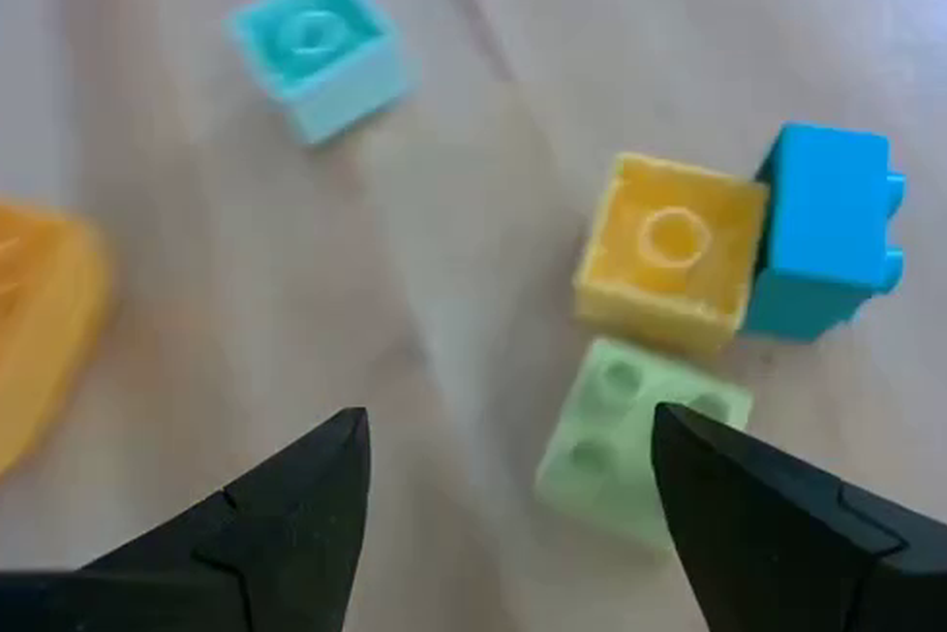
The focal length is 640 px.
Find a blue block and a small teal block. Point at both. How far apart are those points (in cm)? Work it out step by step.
Blue block: pixel (827, 229), depth ≈ 11.4 cm
Small teal block: pixel (316, 57), depth ≈ 15.2 cm
Gap across the image ≈ 11.2 cm
Depth gap = 15.2 - 11.4 = 3.8 cm
Straight-line distance = √(gap across the image² + depth gap²) = √(11.2² + 3.8²) = 11.8 cm
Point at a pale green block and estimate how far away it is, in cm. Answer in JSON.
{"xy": [641, 439], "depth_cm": 11.6}
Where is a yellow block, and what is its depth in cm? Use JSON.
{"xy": [667, 251], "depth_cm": 12.7}
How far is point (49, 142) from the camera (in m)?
0.18
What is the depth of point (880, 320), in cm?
13.8
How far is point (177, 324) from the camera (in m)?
0.16
